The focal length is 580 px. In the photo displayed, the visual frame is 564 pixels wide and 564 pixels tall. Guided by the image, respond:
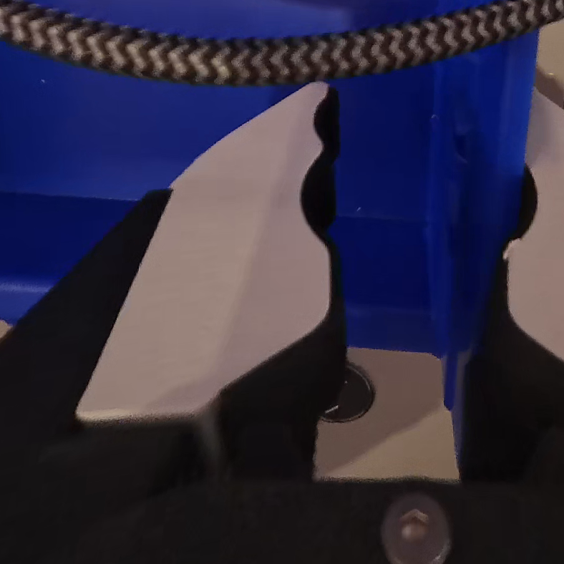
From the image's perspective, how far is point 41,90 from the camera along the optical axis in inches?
8.52

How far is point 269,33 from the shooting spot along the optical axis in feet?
0.598

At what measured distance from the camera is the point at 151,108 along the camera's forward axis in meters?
0.209

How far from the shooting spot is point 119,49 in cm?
7.3
